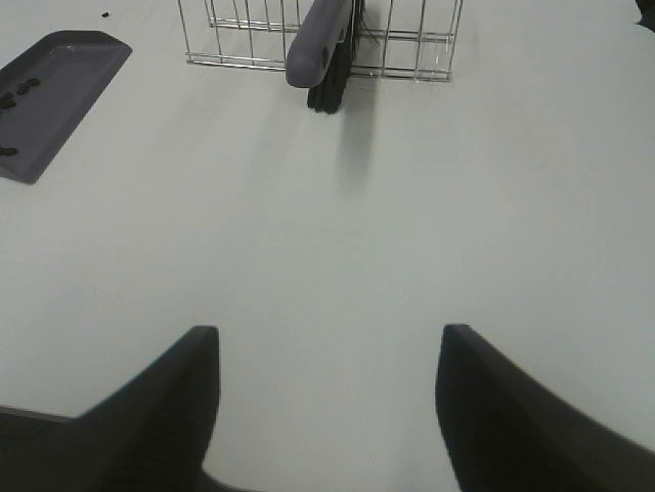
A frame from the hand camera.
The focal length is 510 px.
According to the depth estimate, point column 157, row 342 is 37 cm from the camera.
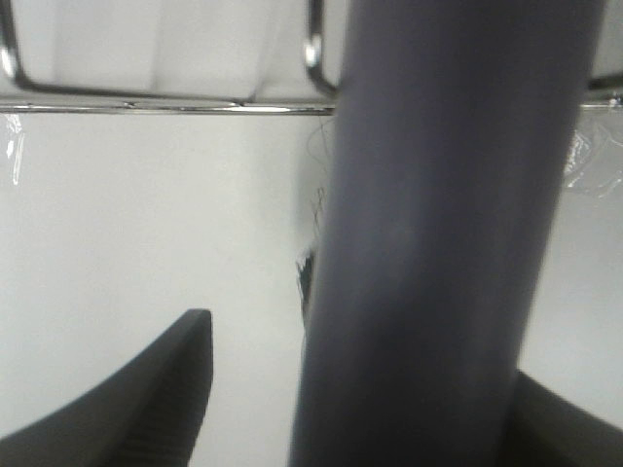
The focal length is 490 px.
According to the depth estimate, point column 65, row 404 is 23 cm from the camera.
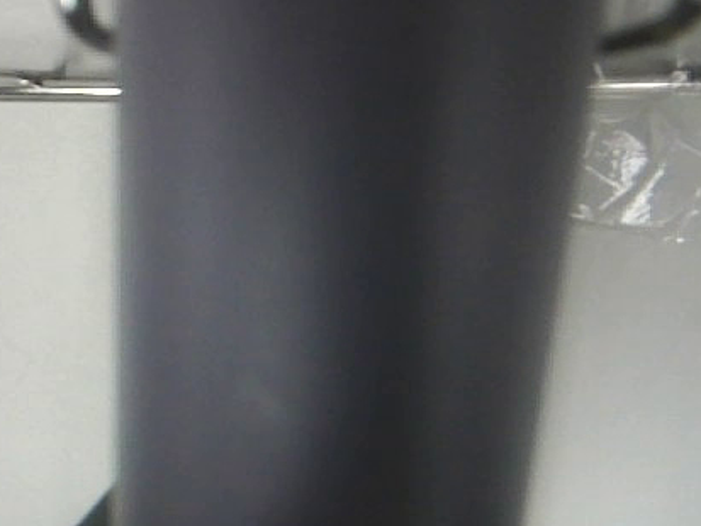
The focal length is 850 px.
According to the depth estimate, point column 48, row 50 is 16 cm from the camera.
